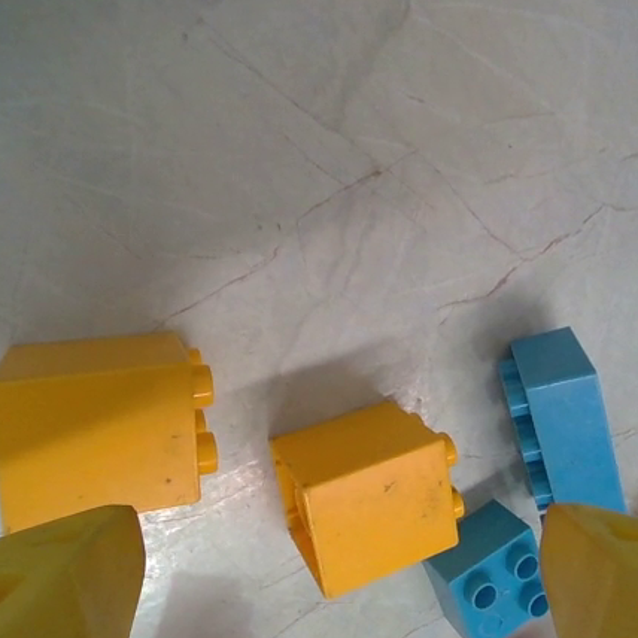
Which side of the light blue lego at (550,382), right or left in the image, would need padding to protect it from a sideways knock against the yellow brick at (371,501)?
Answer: left
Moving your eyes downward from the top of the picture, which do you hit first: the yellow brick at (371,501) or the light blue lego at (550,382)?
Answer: the light blue lego
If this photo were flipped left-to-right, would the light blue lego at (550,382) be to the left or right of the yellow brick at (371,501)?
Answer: left
